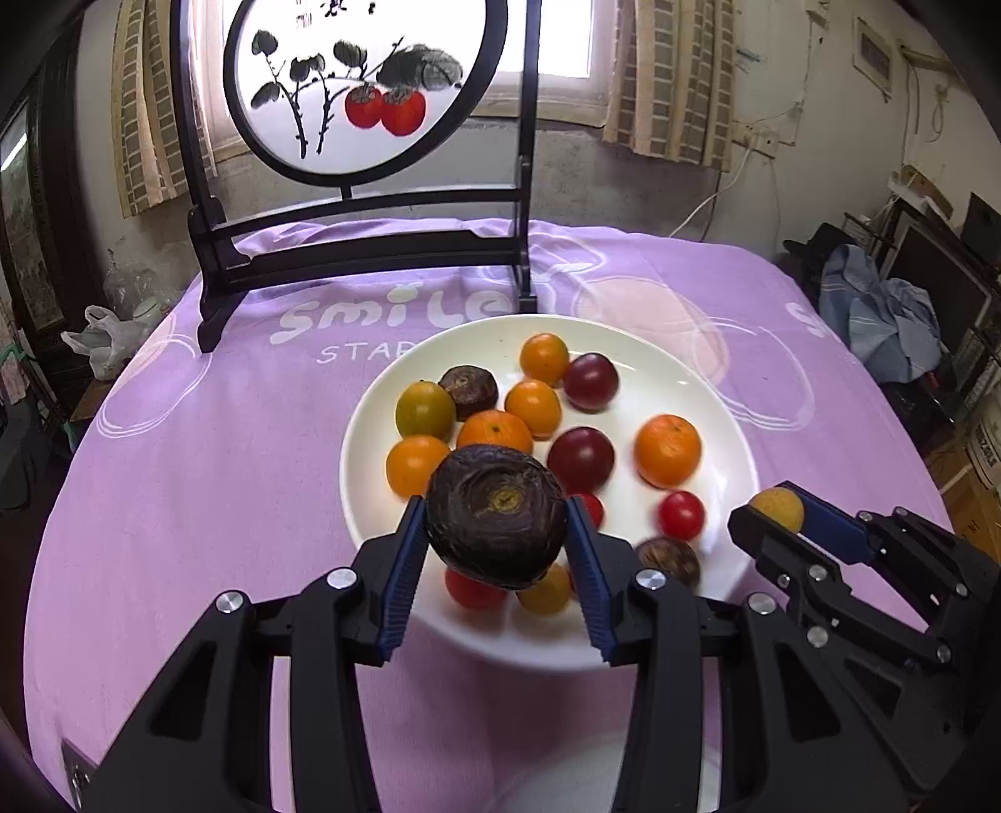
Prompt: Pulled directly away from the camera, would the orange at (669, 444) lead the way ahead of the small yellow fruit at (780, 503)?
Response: yes

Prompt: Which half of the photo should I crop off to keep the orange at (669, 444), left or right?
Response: left

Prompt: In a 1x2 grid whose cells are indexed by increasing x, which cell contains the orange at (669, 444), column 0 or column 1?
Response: column 1

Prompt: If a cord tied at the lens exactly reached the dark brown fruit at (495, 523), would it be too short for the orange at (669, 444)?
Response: yes

